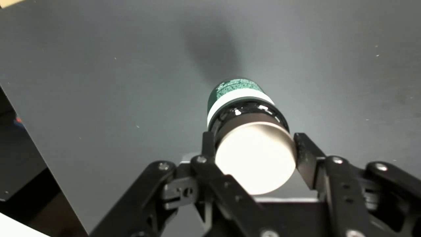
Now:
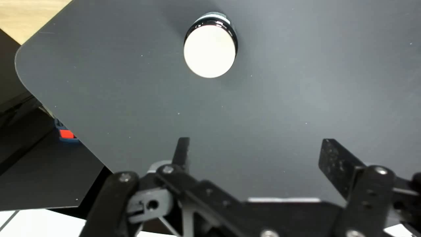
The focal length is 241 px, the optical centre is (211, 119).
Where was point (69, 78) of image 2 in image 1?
[32, 60]
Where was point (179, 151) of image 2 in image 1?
on the gripper
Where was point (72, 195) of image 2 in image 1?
[4, 185]
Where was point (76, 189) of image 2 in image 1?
[10, 179]
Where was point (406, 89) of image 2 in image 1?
[357, 161]
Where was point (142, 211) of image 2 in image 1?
on the gripper
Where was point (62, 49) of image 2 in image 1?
[34, 29]
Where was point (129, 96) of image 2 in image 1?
[90, 95]
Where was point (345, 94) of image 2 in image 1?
hidden
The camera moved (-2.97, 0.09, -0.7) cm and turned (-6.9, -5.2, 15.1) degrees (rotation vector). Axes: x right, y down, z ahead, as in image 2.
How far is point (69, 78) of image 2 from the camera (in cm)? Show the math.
In image 1: (32, 60)
Lens distortion: small
Corrected for the turn = (32, 60) rotated by (6.9, 5.2, -15.1) degrees = (48, 78)
Disparity in x = 48 - 69 = -21 px
Pixels from centre = 48 - 211 = -163 px
Depth = (focal length × move right - pixels from centre × move ahead) / disparity = (241 × (-2.97) - (-163) × (-0.7)) / (-21) = (-715.77 - 114.1) / (-21) = -829.87 / (-21) = 39.5 cm
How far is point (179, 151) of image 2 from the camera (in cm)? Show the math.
In image 1: it moves with the camera, so can't triangulate
Depth ≈ 13.4 cm
